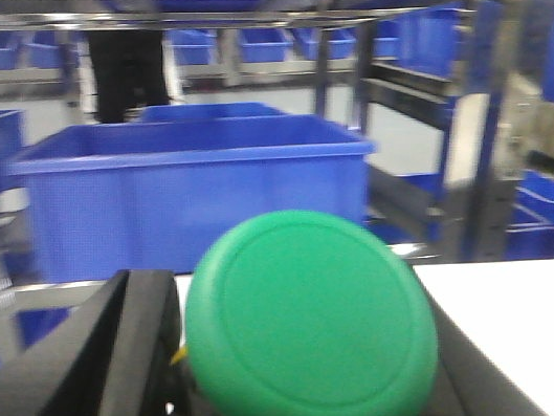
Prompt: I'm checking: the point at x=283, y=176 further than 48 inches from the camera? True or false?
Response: False.

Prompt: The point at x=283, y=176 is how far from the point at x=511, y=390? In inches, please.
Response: It comes to 23.5 inches.

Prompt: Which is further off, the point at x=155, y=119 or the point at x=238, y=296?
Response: That would be the point at x=155, y=119.

